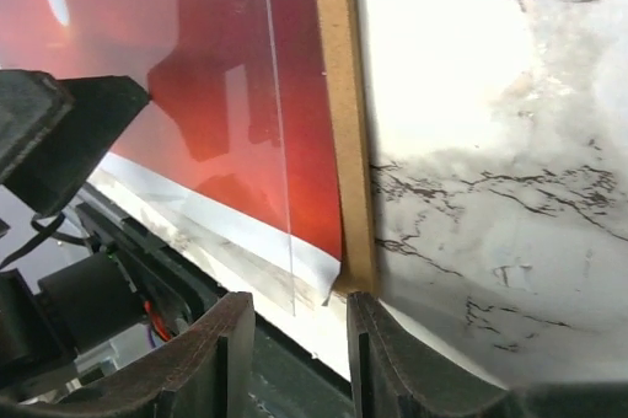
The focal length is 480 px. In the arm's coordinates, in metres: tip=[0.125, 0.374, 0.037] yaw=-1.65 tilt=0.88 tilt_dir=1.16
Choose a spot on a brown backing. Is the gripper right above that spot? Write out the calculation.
Brown backing: pixel (345, 58)
Going straight down, the gripper lands at: (346, 276)
Offset right in the image ≈ -0.001 m
Offset up in the image ≈ 0.070 m
Image right, in the arm's axes = (cos(yaw), sin(yaw)) = (cos(-1.65), sin(-1.65)) = (-0.079, -0.997)
Image up, in the arm's axes = (-sin(yaw), cos(yaw)) = (0.997, -0.079)
Move = offset right × image right + offset up × image up = -0.001 × (-0.079, -0.997) + 0.070 × (0.997, -0.079) = (0.070, -0.005) m
New position = tip + move = (0.125, 0.374) + (0.070, -0.005) = (0.195, 0.369) m
Length of the move = √(0.070² + (-0.005)²) = 0.070 m
Lined up (within 0.02 m)? 0.070 ≥ 0.02, so no
